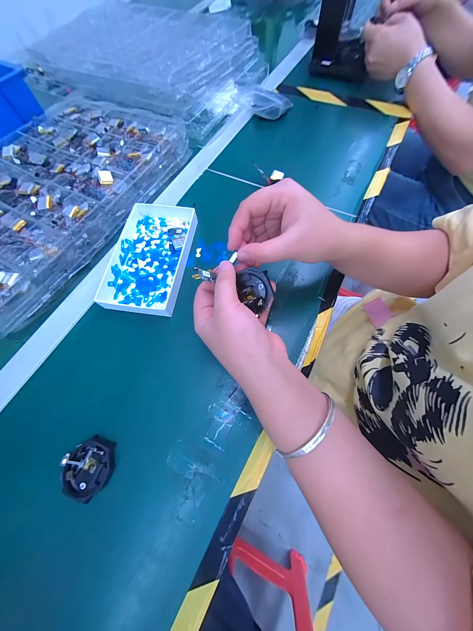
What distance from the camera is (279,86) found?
499mm

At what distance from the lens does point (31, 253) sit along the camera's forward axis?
11.90 inches

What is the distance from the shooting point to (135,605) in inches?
9.24

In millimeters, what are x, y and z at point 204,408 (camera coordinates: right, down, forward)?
(-38, 109, 246)

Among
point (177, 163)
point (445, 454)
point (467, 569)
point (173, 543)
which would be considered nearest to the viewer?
point (467, 569)

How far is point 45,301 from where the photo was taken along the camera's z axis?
301 mm

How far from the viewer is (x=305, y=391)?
169 mm

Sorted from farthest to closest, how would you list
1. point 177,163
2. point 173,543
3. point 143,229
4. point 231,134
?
point 231,134 → point 177,163 → point 143,229 → point 173,543

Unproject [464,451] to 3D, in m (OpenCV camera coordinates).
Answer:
(0.150, 0.090, 0.138)

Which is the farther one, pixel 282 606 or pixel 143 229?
pixel 282 606

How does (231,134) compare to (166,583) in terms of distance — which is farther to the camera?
(231,134)

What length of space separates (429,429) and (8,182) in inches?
25.62

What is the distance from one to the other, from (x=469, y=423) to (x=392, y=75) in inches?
25.63

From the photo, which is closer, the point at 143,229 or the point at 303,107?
the point at 143,229

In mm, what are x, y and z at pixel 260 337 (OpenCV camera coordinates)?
(19, 18, 168)

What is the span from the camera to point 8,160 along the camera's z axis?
0.375 metres

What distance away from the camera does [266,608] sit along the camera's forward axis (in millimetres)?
698

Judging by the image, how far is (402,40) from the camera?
1.298 feet

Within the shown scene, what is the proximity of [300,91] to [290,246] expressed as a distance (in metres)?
0.540

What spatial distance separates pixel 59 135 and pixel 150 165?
0.223 meters

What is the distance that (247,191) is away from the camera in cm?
38.0

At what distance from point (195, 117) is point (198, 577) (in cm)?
68.8

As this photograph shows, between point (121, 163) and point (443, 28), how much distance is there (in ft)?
2.603
